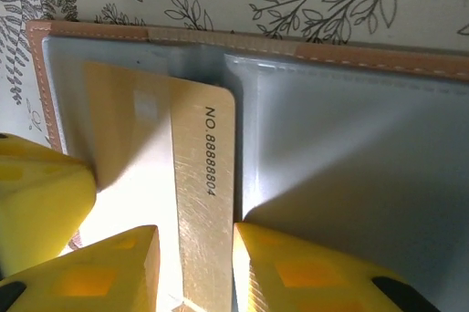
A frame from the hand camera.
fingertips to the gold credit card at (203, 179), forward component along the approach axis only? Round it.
1 cm
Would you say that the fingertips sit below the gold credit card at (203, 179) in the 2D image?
yes
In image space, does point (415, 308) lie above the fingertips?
no
